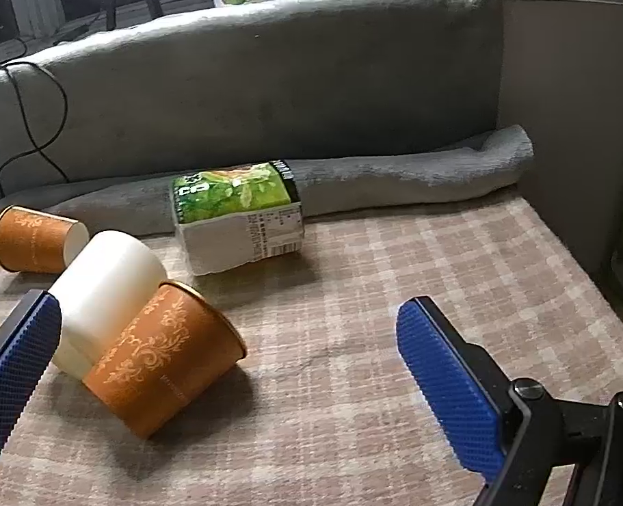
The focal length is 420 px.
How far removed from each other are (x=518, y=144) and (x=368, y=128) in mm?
154

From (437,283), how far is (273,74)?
0.768 ft

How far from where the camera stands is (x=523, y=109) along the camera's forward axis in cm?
41.1

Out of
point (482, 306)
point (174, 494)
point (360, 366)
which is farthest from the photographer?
point (482, 306)

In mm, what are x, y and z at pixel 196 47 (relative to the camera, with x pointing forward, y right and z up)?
(340, -100, 186)

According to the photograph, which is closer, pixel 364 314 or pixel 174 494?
pixel 174 494

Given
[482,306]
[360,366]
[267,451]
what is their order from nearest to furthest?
[267,451]
[360,366]
[482,306]

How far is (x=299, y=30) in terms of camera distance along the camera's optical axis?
0.341m

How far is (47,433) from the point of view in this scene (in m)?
0.223

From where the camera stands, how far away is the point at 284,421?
23.9cm

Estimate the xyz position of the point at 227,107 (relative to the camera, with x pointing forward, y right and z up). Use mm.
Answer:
(378, -78, 138)

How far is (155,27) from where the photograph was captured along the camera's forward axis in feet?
1.099

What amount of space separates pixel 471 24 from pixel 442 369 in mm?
374

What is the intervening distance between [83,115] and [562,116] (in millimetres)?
539

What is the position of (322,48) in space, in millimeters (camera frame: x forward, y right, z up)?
(354, 15, 184)

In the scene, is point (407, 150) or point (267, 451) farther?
point (407, 150)

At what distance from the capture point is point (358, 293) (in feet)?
1.058

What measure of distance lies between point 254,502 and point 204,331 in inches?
4.02

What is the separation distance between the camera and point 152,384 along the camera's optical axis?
0.212 m

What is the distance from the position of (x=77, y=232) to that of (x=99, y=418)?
0.188 meters

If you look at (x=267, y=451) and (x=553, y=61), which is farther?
(x=553, y=61)

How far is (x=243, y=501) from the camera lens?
197 millimetres

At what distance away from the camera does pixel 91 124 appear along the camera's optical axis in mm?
369
